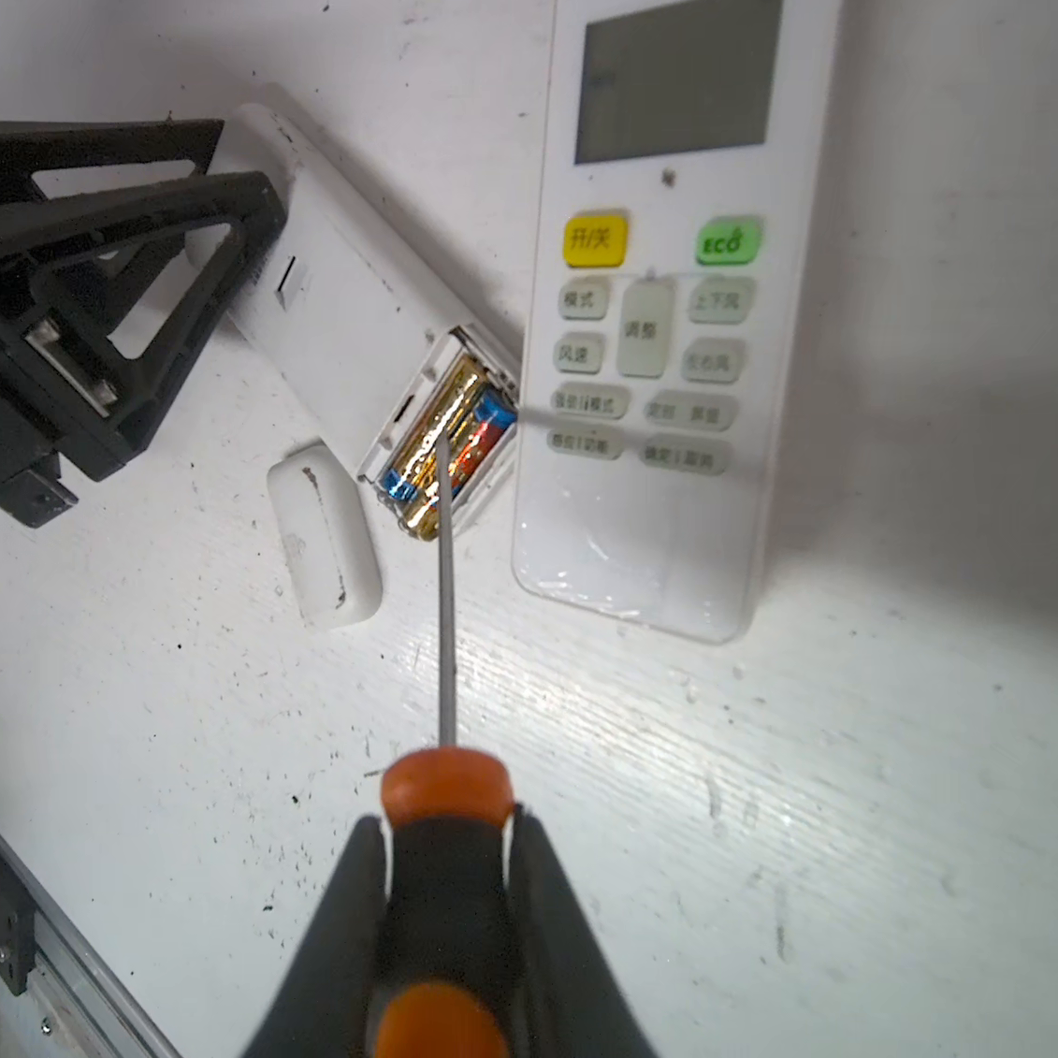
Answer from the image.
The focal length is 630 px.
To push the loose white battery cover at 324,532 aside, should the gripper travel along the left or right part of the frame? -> left
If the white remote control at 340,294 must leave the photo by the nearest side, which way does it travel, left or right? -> left
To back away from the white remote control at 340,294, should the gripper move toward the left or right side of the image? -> right
